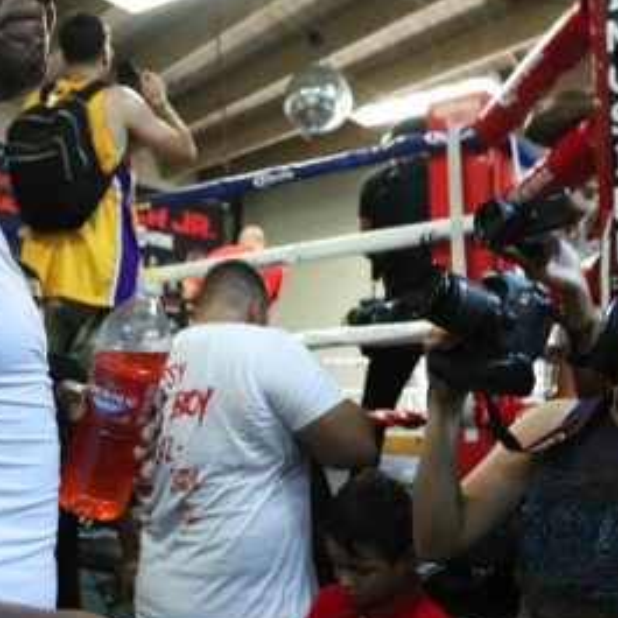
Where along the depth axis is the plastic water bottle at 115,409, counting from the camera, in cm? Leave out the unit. 117.7
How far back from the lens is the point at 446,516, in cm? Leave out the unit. 133.0
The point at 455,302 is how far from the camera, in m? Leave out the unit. 1.166
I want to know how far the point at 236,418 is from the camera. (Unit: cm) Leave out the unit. 166.7
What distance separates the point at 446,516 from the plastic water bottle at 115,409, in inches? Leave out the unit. 18.1
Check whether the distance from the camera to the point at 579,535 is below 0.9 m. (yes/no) No.
